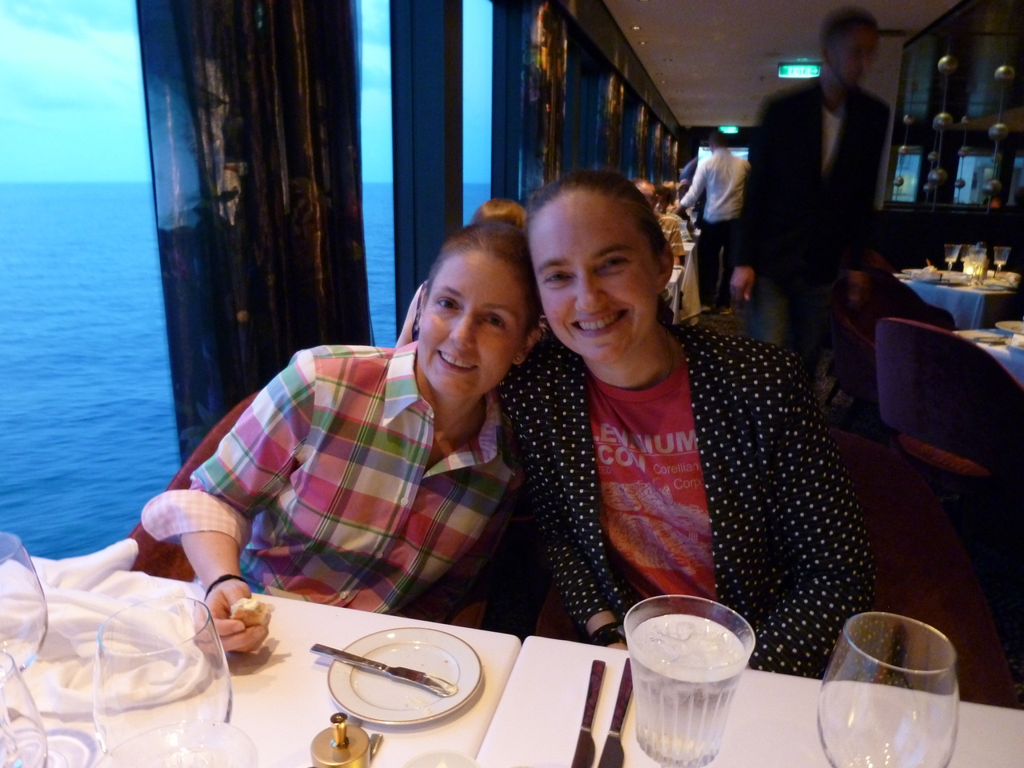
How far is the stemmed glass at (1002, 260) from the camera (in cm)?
382.0
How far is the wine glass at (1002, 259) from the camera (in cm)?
382.0
